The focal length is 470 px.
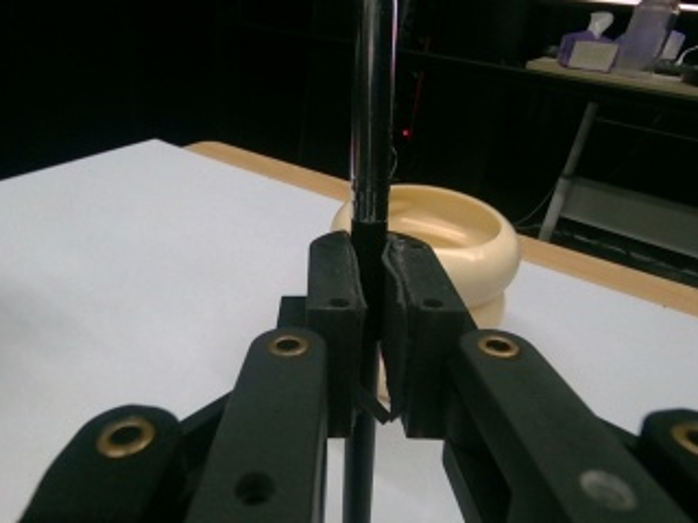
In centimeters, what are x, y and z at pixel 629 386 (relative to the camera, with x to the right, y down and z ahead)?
(17.4, 7.8, 30.0)

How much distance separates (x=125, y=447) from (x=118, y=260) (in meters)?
0.35

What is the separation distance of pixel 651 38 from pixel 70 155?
1.43 meters

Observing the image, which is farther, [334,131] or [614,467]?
[334,131]

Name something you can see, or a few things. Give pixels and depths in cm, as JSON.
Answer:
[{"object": "pen", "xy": [371, 107], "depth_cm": 9.7}, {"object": "holder", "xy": [461, 234], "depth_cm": 28.4}]

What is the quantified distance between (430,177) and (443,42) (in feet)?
1.65

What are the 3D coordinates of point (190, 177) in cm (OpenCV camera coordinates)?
(-18.0, -9.6, 53.0)

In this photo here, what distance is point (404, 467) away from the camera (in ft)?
0.77

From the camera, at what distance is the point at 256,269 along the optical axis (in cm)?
38.0

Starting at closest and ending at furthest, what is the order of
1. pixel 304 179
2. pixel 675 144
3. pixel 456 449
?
pixel 456 449 < pixel 304 179 < pixel 675 144

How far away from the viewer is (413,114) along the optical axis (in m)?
1.99

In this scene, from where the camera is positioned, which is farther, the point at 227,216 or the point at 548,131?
the point at 548,131

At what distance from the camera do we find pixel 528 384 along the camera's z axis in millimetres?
66

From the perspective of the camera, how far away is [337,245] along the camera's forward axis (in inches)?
4.30

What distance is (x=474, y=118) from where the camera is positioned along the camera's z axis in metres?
1.68

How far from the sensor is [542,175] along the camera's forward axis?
64.98 inches

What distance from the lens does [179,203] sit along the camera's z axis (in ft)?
1.54

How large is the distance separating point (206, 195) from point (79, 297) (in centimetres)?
19.7
